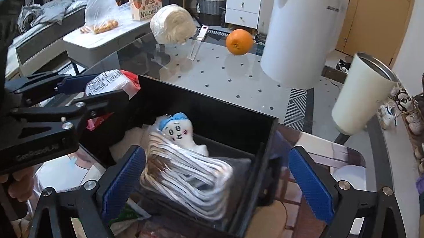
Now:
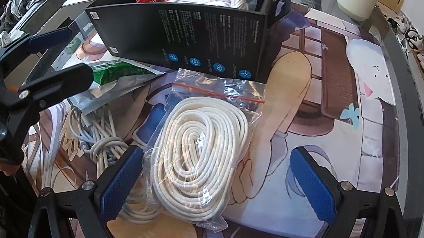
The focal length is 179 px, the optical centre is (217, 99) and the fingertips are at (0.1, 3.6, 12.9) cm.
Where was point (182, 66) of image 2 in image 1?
[166, 216]
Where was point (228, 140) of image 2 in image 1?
out of view
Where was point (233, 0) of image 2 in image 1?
[219, 180]
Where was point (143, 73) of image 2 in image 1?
[131, 218]
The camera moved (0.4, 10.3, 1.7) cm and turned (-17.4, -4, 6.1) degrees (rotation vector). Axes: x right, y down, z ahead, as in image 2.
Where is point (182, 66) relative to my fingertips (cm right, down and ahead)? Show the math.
Same point in image 1: (166, 216)
Lens distortion: too large to triangulate
Depth ≈ 16.0 cm
Right of the camera = (x - centre x) * depth / focal length = (182 - 217) * 16.0 / 179 = -3.1 cm
Down from the camera = (y - centre y) * depth / focal length = (66 - 99) * 16.0 / 179 = -2.9 cm
Offset = (right, down, depth) - fingertips = (-3.1, -2.9, 16.0) - (0.1, 3.6, 12.9) = (-3.2, -6.5, 3.1) cm
Would the fingertips close on that exact spot? no
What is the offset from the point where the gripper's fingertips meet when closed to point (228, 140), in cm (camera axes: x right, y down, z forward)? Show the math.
Same point in image 1: out of view, so can't triangulate
Depth ≈ 10.9 cm
Right of the camera = (x - centre x) * depth / focal length = (228 - 217) * 10.9 / 179 = 0.7 cm
Down from the camera = (y - centre y) * depth / focal length = (140 - 99) * 10.9 / 179 = 2.5 cm
Offset = (right, down, depth) - fingertips = (0.7, 2.5, 10.9) - (0.1, 3.6, 12.9) = (0.6, -1.1, -2.0) cm
Would the fingertips close on that exact spot? maybe
